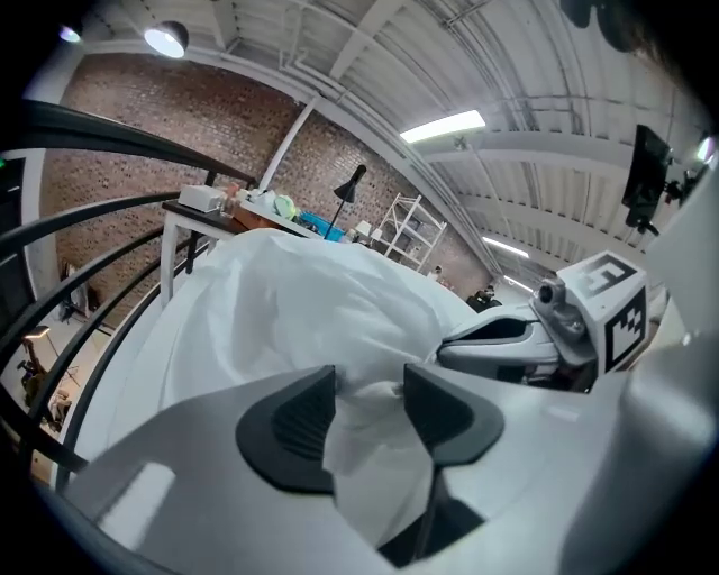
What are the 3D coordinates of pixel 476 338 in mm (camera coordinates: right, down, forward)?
(115, 57, 151)

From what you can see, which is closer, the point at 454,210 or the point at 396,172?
the point at 396,172

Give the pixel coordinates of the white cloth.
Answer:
(372,438)

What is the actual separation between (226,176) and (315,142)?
143.6 cm

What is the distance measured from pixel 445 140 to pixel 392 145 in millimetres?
963

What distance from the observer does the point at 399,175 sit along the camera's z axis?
2921mm

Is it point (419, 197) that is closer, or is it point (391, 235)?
point (419, 197)

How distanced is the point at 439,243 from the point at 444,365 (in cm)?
457.2

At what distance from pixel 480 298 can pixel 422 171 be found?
9.063 ft

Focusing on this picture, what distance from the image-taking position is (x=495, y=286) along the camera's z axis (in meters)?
5.420

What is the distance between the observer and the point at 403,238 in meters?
3.628

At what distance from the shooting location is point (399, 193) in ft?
10.126

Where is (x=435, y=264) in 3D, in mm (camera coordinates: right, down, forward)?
(1943, -522, 4427)

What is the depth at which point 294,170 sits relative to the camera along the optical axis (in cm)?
222.2

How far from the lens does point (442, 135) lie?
2029mm

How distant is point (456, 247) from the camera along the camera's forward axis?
4.504 metres

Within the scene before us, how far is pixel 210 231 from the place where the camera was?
52.7 cm

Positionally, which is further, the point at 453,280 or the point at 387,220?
the point at 453,280
